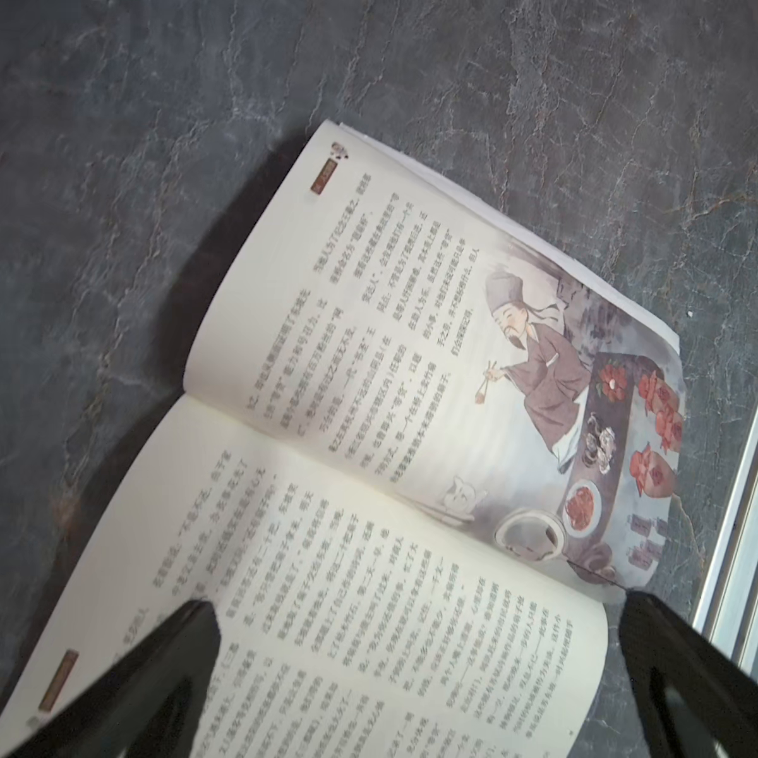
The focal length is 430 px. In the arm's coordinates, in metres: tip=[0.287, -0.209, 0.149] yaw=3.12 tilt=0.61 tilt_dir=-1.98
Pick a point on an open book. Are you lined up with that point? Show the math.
Open book: at (377, 460)
Where the gripper would land if lowered vertically: (359, 504)
Error right in the picture ~ 0.009 m
Error up in the picture ~ 0.021 m
Picture right, in the arm's axes = (cos(yaw), sin(yaw)) = (cos(3.12), sin(3.12)) = (-1.000, 0.022)
Picture up, in the arm's axes = (-sin(yaw), cos(yaw)) = (-0.022, -1.000)
Move = error right * picture right + error up * picture up = 0.009 * (-1.000, 0.022) + 0.021 * (-0.022, -1.000) = (-0.009, -0.021) m
Target = tip + move = (0.287, -0.209) + (-0.009, -0.021) = (0.278, -0.230) m
Distance to move = sqrt((-0.009)**2 + (-0.021)**2) = 0.023 m
Lined up (within 0.02 m)? 0.023 >= 0.02, so no
